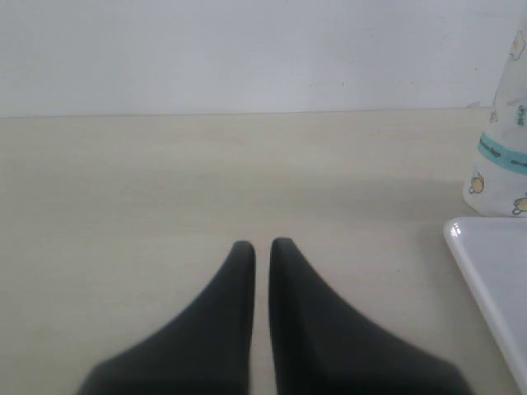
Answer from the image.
Is the paper towel roll at (503, 156) less than 0.19 meters away from the gripper tips or not?
=> no
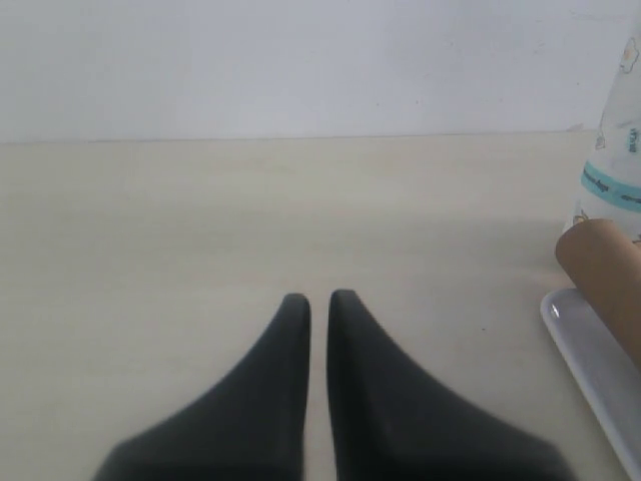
Is the roll at (609, 276) less than 0.2 meters away from the gripper tips or not?
=> no
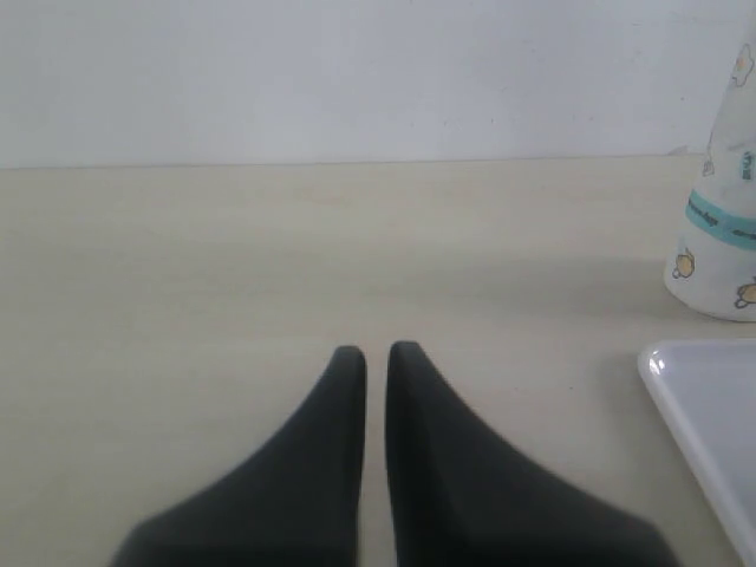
Is the roll at (719, 238) less than 0.16 meters away from the gripper tips or not?
=> no
